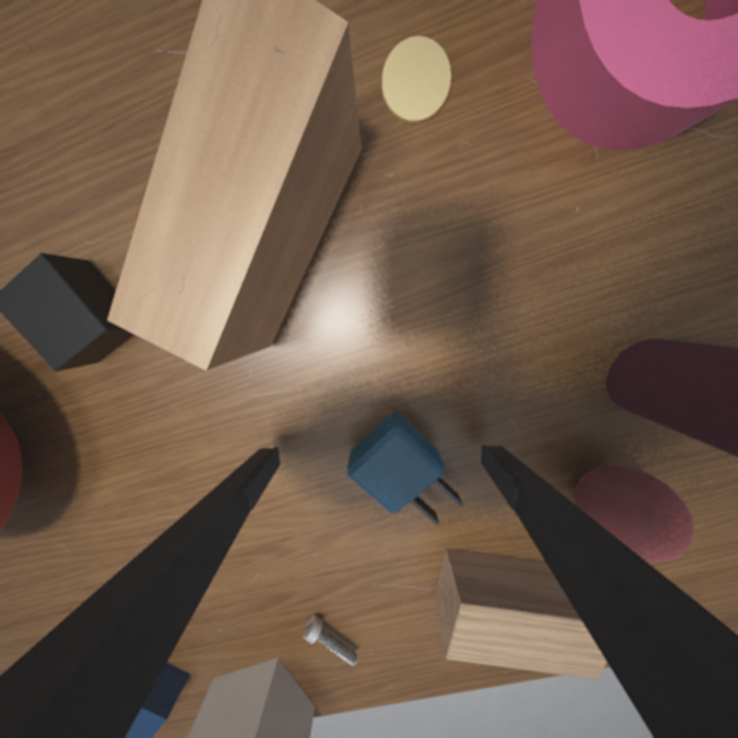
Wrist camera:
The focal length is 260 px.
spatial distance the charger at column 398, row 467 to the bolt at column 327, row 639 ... 11 cm
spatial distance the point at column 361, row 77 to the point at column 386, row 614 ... 23 cm
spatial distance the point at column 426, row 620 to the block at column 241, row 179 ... 19 cm
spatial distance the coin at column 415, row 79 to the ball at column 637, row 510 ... 16 cm
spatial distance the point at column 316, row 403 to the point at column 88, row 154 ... 12 cm
